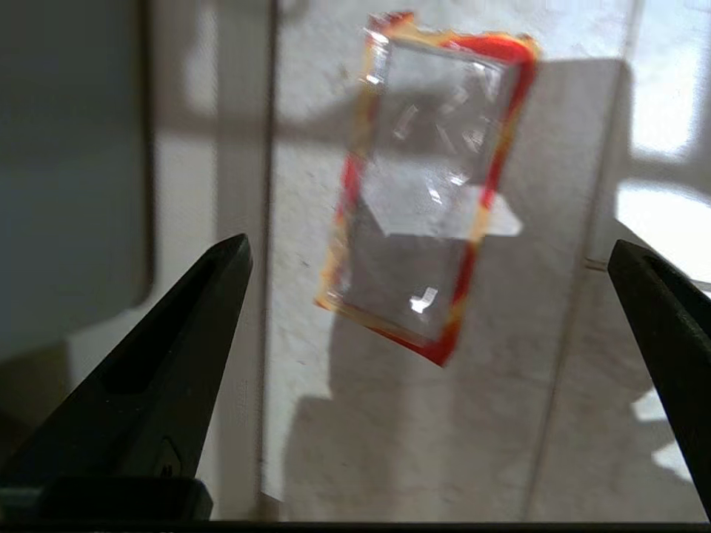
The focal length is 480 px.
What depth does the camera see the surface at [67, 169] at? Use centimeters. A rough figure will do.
That's 18 centimeters.
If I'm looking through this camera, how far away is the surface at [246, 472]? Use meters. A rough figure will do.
Approximately 0.25 meters.
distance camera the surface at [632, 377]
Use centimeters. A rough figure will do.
Its depth is about 17 centimeters.
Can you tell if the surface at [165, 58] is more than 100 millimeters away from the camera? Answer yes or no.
Yes.
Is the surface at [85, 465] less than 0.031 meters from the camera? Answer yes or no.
No.
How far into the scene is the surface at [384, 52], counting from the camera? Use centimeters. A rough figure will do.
Maybe 19 centimeters.
